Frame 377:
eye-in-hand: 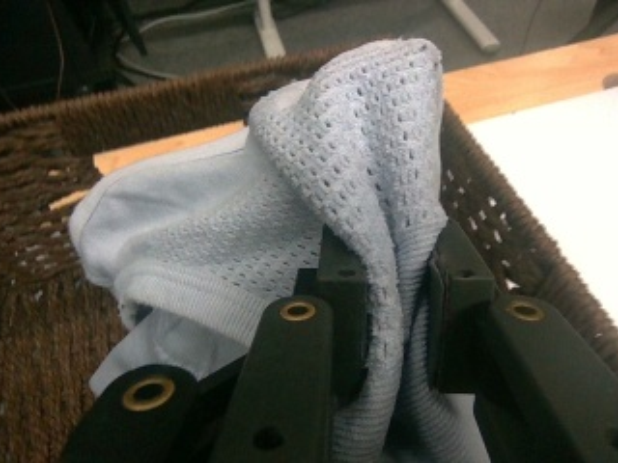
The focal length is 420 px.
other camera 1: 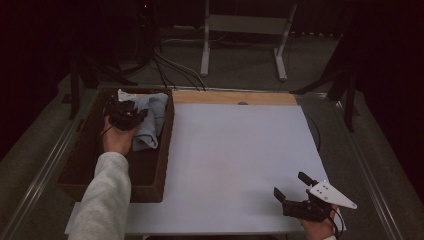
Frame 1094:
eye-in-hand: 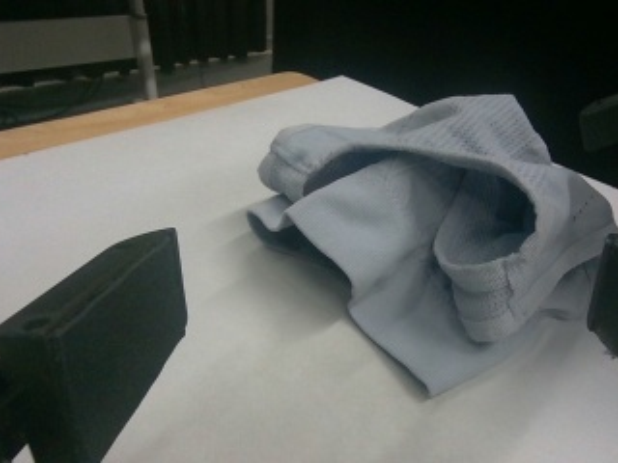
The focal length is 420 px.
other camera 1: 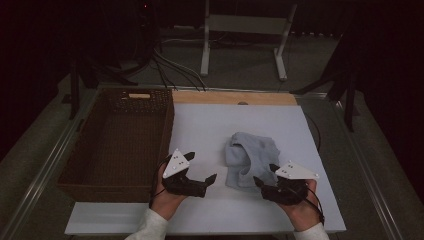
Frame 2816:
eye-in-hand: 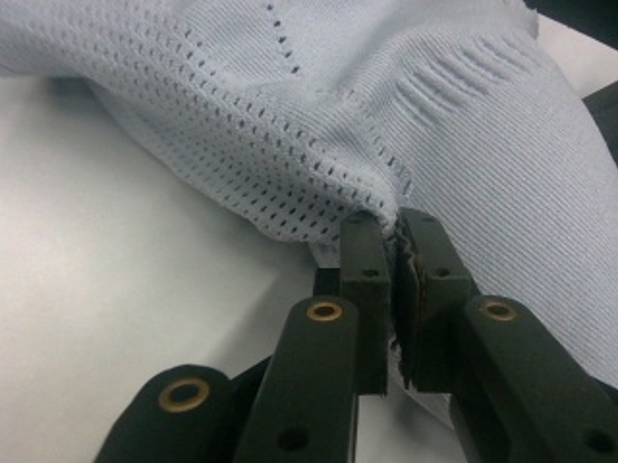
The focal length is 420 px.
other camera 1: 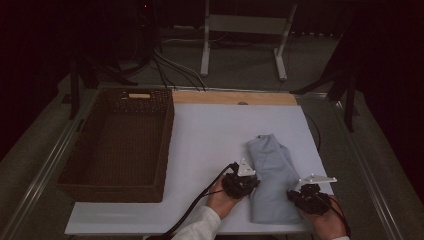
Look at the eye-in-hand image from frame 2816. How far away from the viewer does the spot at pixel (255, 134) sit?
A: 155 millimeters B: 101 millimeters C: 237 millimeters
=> B
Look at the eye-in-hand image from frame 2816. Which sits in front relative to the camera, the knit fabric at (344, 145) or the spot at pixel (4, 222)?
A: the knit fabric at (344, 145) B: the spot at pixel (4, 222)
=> A
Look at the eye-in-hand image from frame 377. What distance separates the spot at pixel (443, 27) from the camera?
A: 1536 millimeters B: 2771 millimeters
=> A
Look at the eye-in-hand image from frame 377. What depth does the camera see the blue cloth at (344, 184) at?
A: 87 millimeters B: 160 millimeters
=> A
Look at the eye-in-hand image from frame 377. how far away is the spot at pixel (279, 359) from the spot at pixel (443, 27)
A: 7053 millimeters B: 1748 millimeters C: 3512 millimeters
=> B
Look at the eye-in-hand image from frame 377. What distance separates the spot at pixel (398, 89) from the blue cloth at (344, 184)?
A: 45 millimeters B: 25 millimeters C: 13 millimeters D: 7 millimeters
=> B
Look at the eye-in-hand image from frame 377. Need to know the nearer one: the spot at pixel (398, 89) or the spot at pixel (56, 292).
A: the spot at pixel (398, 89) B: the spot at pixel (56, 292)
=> A
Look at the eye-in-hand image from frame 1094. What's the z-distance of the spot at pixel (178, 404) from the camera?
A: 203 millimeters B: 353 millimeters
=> A
